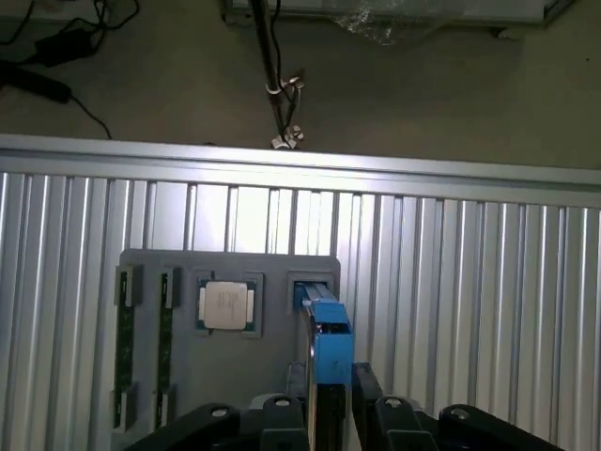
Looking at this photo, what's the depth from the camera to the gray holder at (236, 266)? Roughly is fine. 0.34 m
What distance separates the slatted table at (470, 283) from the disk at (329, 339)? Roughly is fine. 0.22 m
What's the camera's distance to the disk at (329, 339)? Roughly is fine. 0.19 m
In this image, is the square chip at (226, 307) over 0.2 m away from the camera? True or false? true
